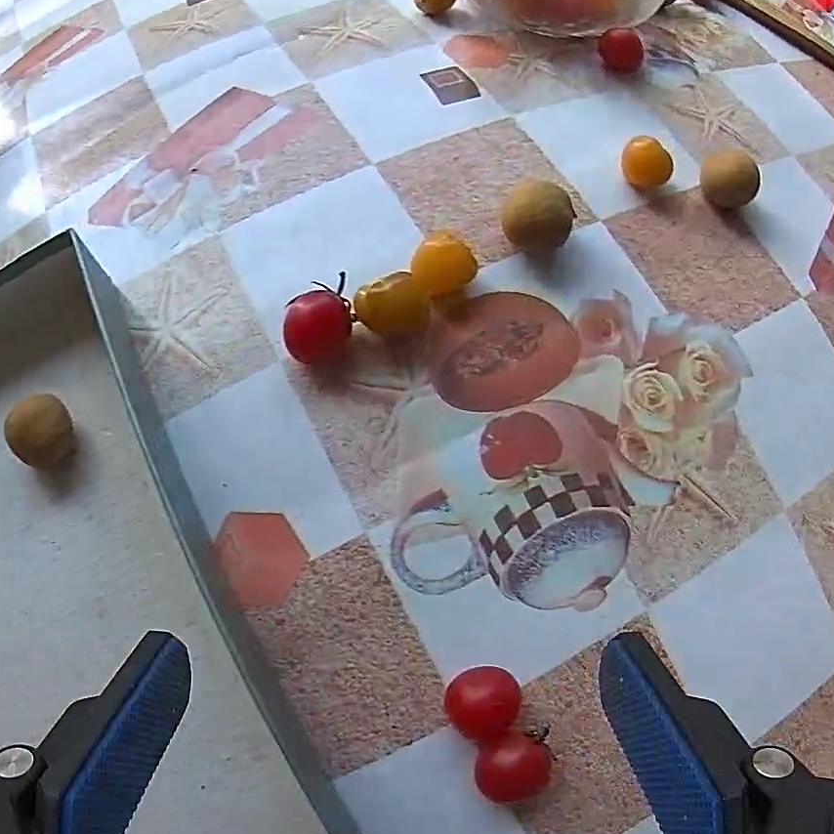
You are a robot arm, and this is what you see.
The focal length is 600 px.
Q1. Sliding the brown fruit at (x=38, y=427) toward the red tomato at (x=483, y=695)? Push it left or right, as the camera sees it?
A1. right

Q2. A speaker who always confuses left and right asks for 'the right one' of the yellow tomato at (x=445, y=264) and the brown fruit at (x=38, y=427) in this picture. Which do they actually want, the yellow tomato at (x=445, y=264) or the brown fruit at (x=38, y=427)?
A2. the brown fruit

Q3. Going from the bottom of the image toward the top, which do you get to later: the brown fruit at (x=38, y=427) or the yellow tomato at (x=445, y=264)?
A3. the yellow tomato

